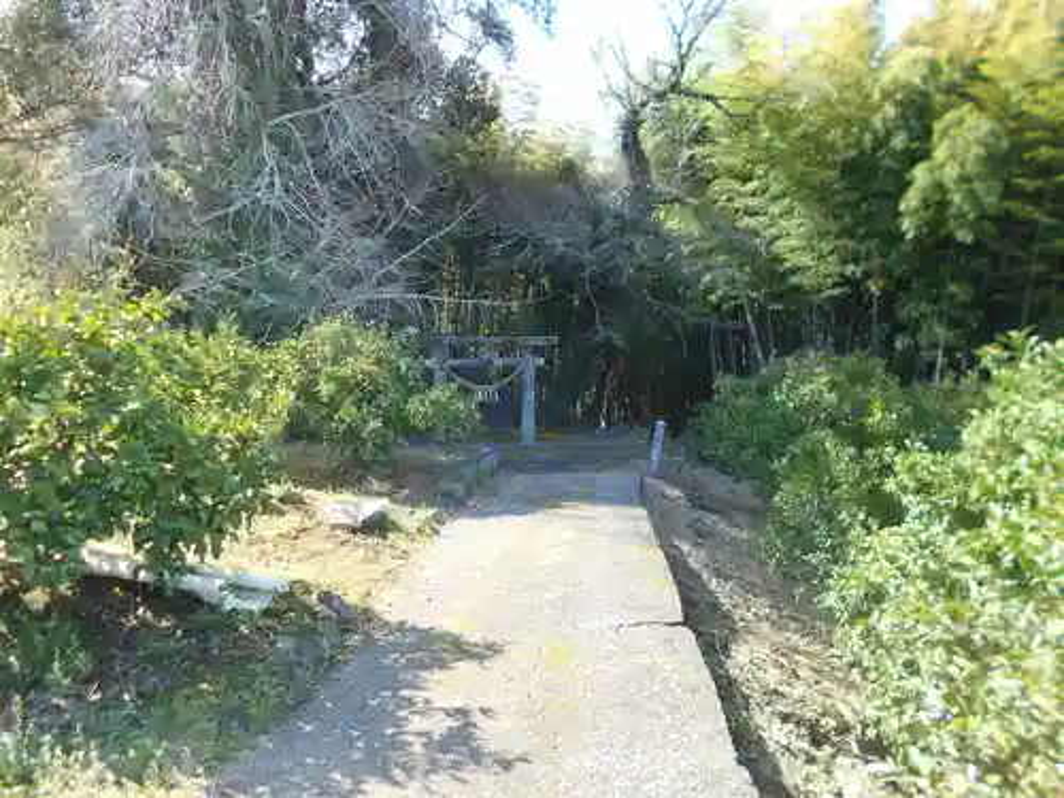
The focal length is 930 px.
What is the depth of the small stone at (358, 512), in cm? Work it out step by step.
Endpoints: (327, 514), (388, 514)
Actual size ≈ 38.2 cm
Size in the image = 388 - 327 = 61 px
Distance from the camera = focal length × actual size / size in the image = 930 × 38.2 / 61 = 582.4 cm
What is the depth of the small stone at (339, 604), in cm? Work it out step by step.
Endpoints: (320, 591), (354, 620)
Actual size ≈ 20.3 cm
Size in the image = √((354 - 320)² + (620 - 591)²) = 45 px
Distance from the camera = focal length × actual size / size in the image = 930 × 20.3 / 45 = 419.5 cm
